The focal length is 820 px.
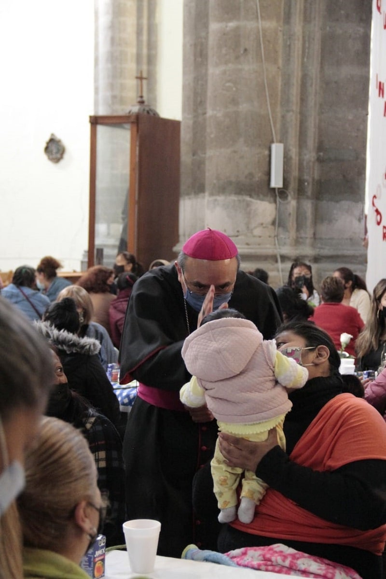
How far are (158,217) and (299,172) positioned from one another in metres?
2.77

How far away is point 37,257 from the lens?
1670 centimetres

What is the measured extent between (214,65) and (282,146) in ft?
3.60

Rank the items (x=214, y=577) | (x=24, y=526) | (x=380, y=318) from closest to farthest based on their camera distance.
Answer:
(x=24, y=526) < (x=214, y=577) < (x=380, y=318)

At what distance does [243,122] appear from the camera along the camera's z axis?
27.7 feet

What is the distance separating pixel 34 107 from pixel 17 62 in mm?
1001

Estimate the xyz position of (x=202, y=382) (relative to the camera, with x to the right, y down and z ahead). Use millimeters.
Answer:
(32, 313, 2734)

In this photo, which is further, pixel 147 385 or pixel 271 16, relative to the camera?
pixel 271 16

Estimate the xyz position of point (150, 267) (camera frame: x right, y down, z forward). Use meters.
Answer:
(-0.53, -0.28, 10.12)

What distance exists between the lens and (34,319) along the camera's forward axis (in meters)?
7.45

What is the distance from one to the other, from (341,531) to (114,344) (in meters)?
5.02

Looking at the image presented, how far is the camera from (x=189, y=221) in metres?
9.09

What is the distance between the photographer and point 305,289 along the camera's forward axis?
8008mm

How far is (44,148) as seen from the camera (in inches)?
661

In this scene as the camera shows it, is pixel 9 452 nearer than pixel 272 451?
Yes

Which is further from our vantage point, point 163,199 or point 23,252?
point 23,252

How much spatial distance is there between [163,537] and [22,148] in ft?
47.6

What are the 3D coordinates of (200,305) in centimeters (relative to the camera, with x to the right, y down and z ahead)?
(3, 6, 329)

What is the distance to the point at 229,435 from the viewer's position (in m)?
2.70

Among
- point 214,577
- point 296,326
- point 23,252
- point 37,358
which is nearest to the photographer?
point 37,358

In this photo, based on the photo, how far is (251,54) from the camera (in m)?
8.37

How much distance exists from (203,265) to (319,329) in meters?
0.57

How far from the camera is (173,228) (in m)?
11.5
